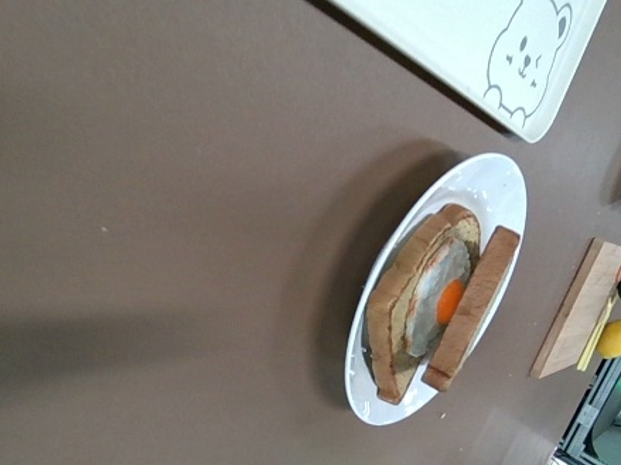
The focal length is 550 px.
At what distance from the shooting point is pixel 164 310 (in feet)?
0.862

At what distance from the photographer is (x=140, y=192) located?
233mm

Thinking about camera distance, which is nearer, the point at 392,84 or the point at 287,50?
the point at 287,50

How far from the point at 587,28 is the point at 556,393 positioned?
81.6 cm

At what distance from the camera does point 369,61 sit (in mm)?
300

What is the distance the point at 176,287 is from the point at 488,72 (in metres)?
0.262

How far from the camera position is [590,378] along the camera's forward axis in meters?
1.291

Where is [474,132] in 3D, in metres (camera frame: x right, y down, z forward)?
(0.123, -0.075, 0.407)

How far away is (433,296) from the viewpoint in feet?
1.233

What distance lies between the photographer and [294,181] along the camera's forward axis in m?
0.293

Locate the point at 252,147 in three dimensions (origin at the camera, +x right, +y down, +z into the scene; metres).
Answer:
(-0.027, -0.039, 0.265)

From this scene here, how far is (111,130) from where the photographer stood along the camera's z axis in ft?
0.705

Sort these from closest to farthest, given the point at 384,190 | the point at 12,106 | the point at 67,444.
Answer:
the point at 12,106 < the point at 67,444 < the point at 384,190

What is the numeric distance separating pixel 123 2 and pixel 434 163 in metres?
0.239

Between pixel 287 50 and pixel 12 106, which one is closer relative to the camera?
pixel 12 106

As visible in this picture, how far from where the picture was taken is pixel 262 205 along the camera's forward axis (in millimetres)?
283

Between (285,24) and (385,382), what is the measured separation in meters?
0.243

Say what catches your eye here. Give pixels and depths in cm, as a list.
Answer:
- egg slice [440, 303]: 38.2 cm
- top slice [481, 308]: 34.2 cm
- plate [485, 187]: 40.4 cm
